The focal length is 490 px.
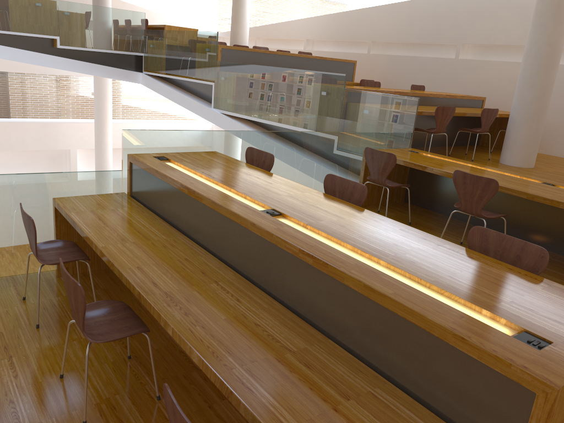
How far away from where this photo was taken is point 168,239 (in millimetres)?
2930

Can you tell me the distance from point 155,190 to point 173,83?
674 cm

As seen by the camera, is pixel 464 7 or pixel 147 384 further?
pixel 464 7

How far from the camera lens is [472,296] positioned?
1.80 meters

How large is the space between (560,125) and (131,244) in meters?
7.25

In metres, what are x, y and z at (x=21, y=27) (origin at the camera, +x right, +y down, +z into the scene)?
(-4.49, -3.17, 8.43)

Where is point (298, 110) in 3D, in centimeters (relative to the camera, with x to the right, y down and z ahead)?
(23, -139, 670)

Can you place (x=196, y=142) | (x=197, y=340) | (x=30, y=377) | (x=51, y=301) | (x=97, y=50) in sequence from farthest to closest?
(x=97, y=50)
(x=196, y=142)
(x=51, y=301)
(x=30, y=377)
(x=197, y=340)

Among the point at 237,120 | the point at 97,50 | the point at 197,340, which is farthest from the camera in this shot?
the point at 97,50

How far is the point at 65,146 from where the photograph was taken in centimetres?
1365

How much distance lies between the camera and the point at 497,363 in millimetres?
1428

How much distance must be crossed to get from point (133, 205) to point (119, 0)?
12.0 m

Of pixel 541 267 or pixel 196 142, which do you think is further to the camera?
pixel 196 142

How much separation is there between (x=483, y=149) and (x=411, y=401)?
6798 mm

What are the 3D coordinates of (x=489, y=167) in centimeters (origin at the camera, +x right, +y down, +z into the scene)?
(197, -42, 464)

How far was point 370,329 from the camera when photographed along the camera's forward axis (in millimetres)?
1845

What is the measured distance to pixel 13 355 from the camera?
106 inches

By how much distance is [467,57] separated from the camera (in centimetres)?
898

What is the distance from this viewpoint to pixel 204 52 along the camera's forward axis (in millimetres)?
8204

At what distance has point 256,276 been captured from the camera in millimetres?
2442

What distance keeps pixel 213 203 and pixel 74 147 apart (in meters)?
12.5

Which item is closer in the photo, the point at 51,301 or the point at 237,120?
the point at 51,301

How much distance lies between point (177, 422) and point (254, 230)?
111cm
